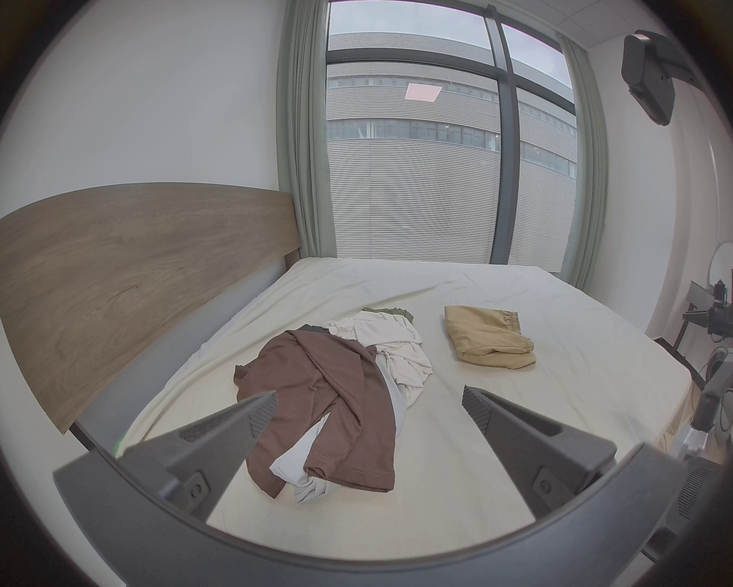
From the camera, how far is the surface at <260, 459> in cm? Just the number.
21.6
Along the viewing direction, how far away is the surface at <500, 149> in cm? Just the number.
116.3
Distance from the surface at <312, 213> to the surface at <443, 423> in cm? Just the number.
133.8
